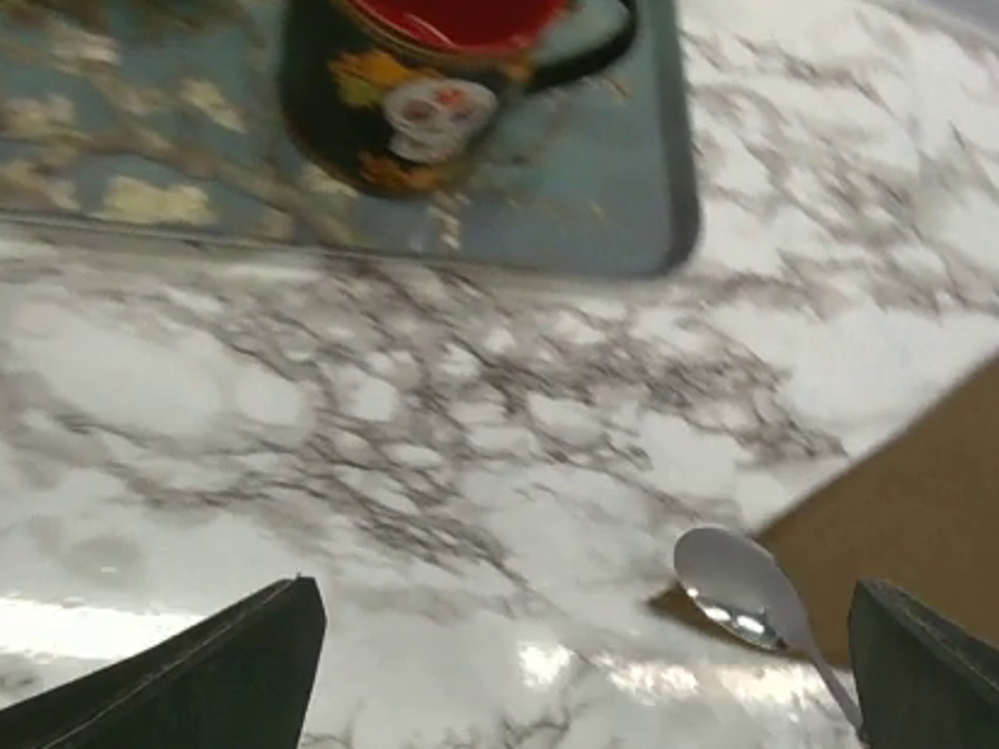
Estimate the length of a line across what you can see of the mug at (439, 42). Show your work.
Actual size ~ 15.7 cm
Endpoints: (282, 42), (631, 42)
Size in pixels = 631 - 282 = 349 px
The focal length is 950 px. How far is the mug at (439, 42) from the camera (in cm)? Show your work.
Depth = focal length * actual size / size in pixels = 950 * 15.7 / 349 = 42.7 cm
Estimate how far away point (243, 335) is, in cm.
41.1
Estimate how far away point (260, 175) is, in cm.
42.6
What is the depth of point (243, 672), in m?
0.120
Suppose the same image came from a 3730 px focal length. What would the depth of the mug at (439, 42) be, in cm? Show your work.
Depth = focal length * actual size / size in pixels = 3730 * 15.7 / 349 = 167.8 cm
